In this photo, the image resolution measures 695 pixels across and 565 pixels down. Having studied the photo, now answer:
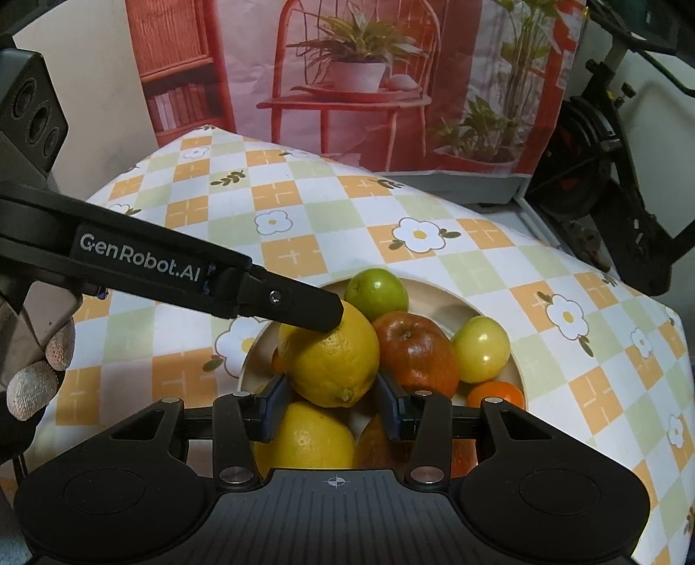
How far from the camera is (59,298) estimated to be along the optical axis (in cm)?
8.5

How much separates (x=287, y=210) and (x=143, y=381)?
230 mm

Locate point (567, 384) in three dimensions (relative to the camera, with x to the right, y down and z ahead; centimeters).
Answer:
(20.2, 7.0, 22.0)

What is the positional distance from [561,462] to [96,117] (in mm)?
1295

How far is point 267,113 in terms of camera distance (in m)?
0.696

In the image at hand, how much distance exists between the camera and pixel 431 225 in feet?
1.109

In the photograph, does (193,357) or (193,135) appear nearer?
(193,357)

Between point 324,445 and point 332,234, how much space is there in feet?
0.730

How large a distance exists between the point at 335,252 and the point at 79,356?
27.0 cm

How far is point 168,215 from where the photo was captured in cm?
34.7

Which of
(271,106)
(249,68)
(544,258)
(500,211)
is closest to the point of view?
(544,258)

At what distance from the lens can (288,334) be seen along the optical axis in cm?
14.5

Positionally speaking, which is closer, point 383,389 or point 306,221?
point 383,389

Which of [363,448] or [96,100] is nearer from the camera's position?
[363,448]

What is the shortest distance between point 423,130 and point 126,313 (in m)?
0.870

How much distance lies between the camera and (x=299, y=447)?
5.92 inches

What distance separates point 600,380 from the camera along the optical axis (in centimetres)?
22.0

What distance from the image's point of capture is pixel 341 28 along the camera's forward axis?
0.542 m

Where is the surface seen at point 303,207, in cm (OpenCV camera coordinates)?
(-3.3, -10.7, 35.0)

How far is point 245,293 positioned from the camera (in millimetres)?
102

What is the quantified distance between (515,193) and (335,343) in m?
1.260

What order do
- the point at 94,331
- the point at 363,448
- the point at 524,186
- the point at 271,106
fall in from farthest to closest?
the point at 524,186 > the point at 271,106 > the point at 94,331 > the point at 363,448

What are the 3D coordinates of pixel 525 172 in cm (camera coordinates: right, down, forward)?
(70.4, -48.2, 96.4)
